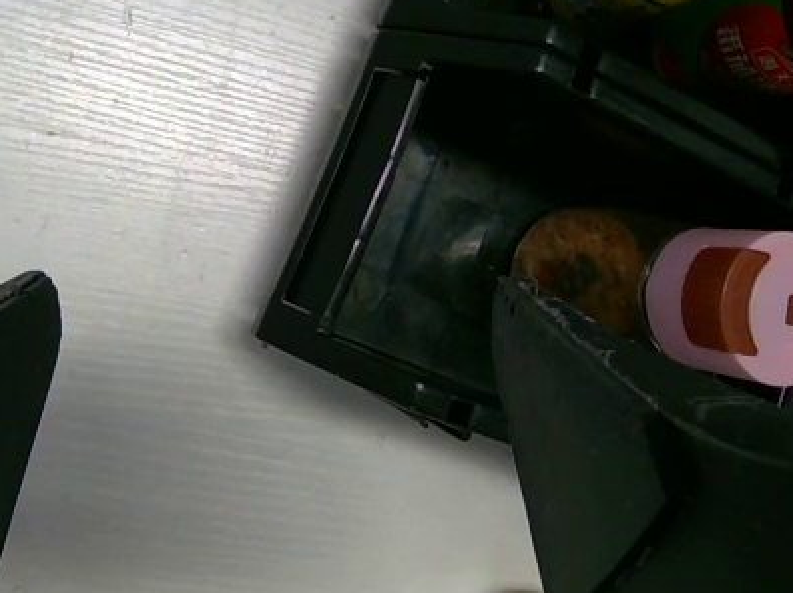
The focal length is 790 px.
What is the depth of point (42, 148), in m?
0.281
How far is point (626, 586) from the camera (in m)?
0.086
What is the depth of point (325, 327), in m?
0.257
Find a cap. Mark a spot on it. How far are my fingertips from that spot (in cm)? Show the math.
Where the fingertips would meet: pixel (271, 292), depth ≈ 14.9 cm
Cap: pixel (746, 305), depth ≈ 22.7 cm
Ahead = object depth − fingertip depth = 22.7 − 14.9 = 7.8 cm
Right of the fingertips ≈ 13.6 cm
Down from the fingertips ≈ 1.3 cm
Straight-line distance = √(ahead² + right² + down²) = √(7.8² + 13.6² + 1.3²) = 15.7 cm
